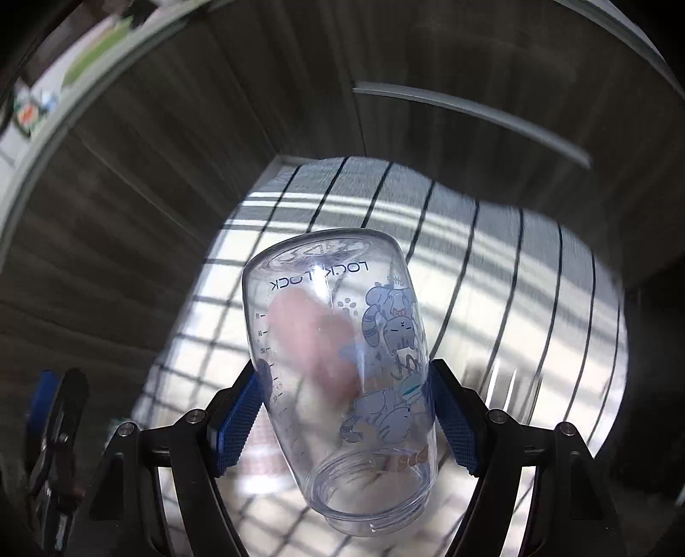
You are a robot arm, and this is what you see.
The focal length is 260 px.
Query: Range to the surface at <454, 271>? Tell me briefly.
Result: 27.2 cm, roughly.
Query: From the camera's point of view, which is nearer: the surface at <242, 186> or the surface at <477, 216>? Tell me briefly.
Result: The nearer one is the surface at <477, 216>.
Query: The surface at <401, 395> is how far from the camera? Tell me briefly.
Result: I'd say 8.2 cm.
